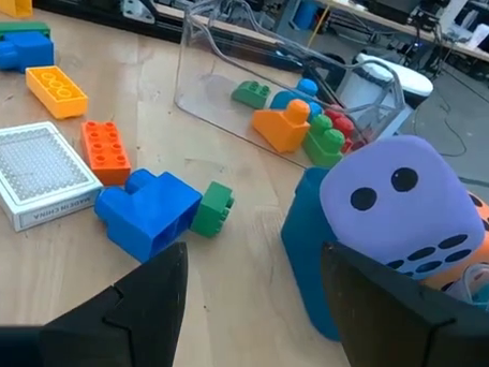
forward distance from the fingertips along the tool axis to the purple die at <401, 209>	3.9 inches
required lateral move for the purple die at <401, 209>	Right
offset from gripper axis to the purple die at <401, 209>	Right 4.0 inches, down 1.1 inches
